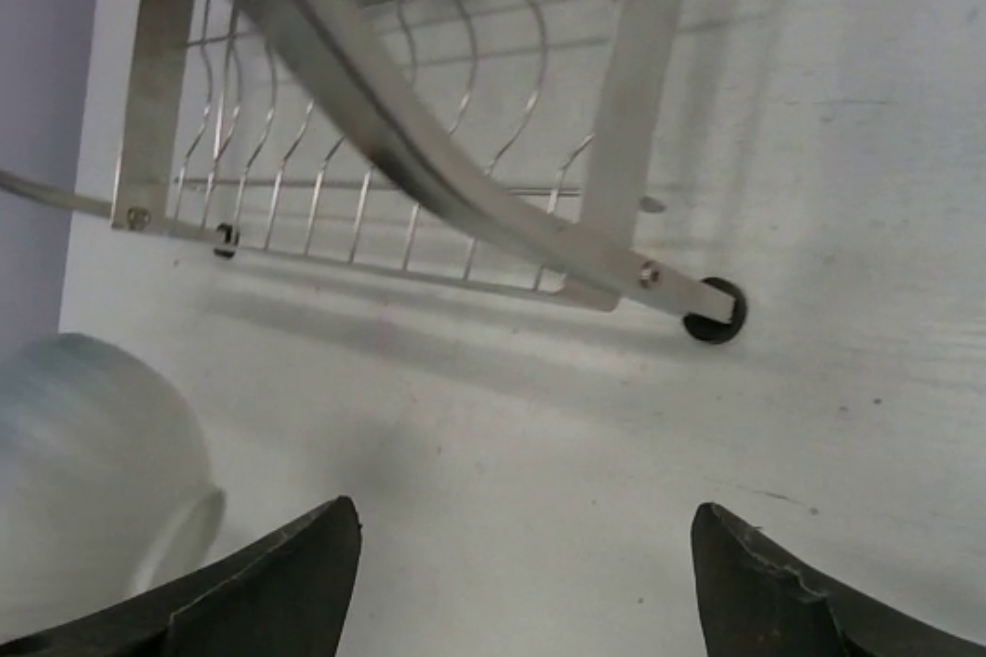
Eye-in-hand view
Determine if the plain white bowl located at <90, 496> is positioned left of the end effector. Return a boolean.
true
Determine the axial distance between the fingertips and the plain white bowl located at <90, 496>. Round it. Write numbers in words.
five centimetres
